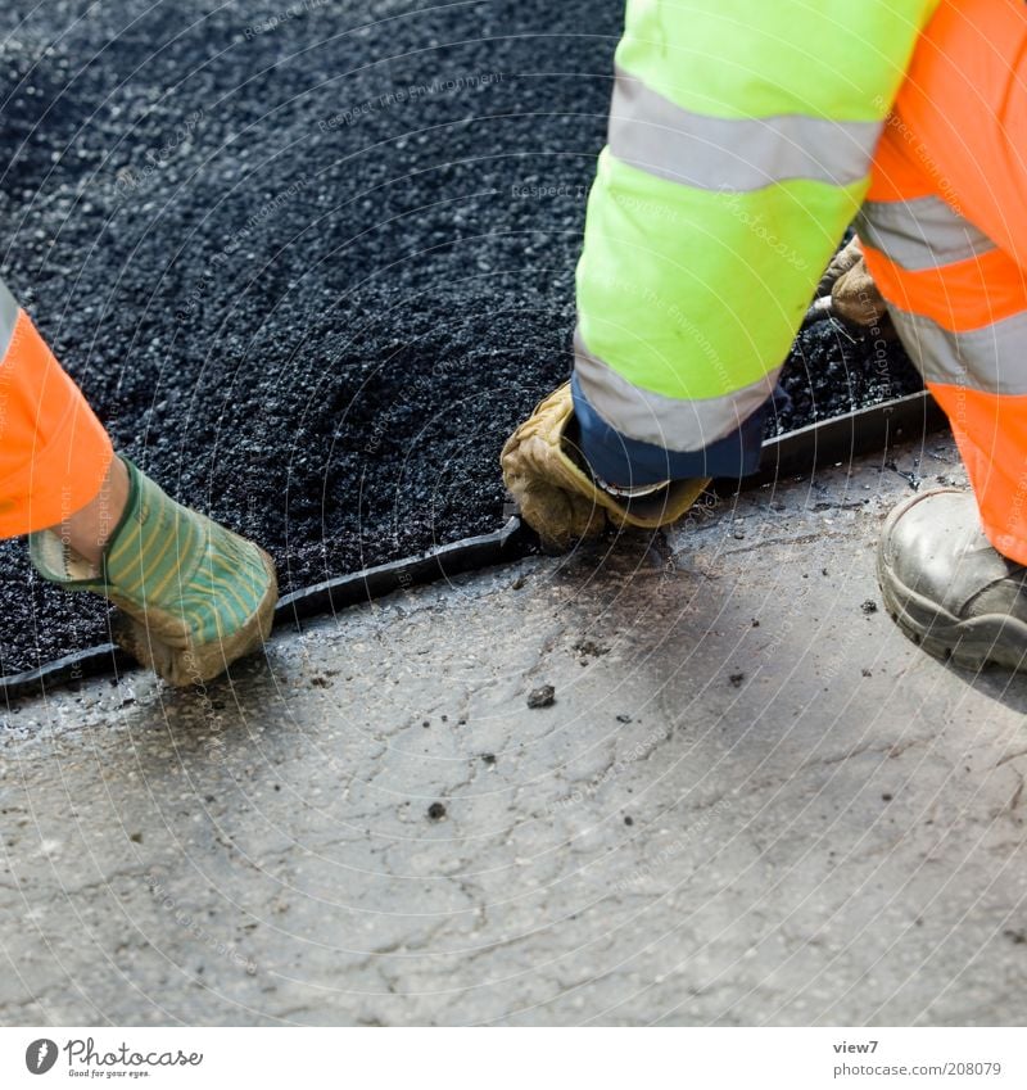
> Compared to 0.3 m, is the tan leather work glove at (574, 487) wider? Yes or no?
no
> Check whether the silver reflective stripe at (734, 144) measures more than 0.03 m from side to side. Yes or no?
yes
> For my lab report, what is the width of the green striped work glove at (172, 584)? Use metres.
0.11 m
